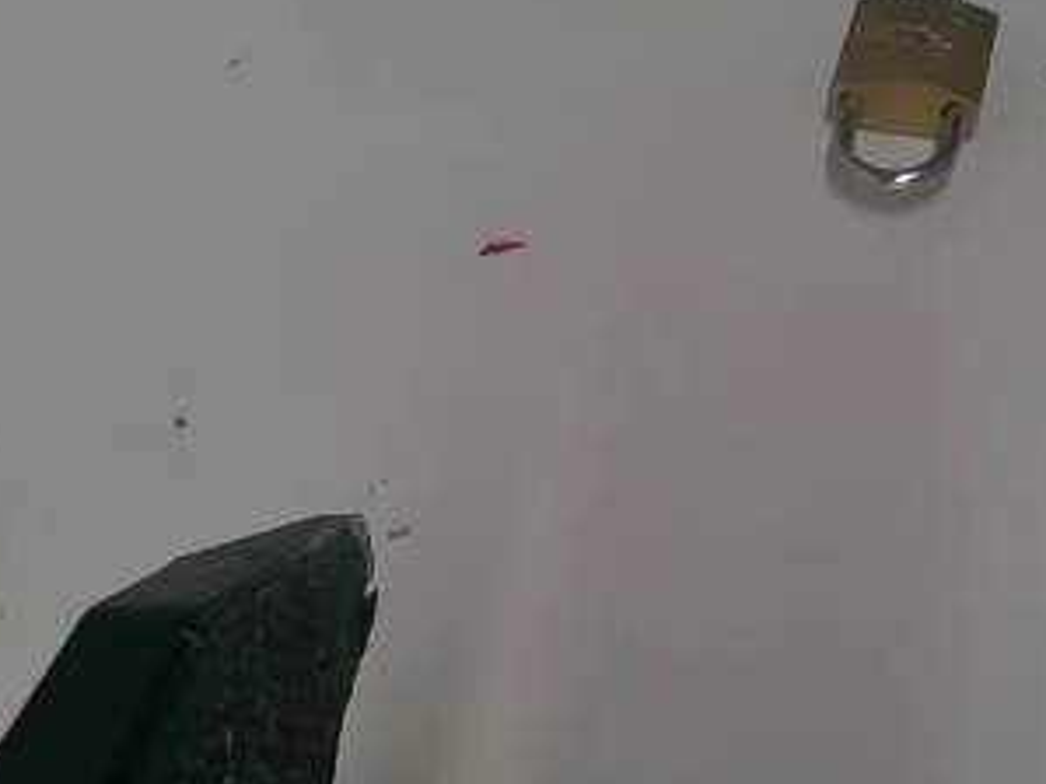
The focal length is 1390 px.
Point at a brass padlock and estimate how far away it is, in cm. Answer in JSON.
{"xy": [918, 47], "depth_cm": 20.1}
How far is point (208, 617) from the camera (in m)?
0.076
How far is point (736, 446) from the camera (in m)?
0.179
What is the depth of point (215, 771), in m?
0.074
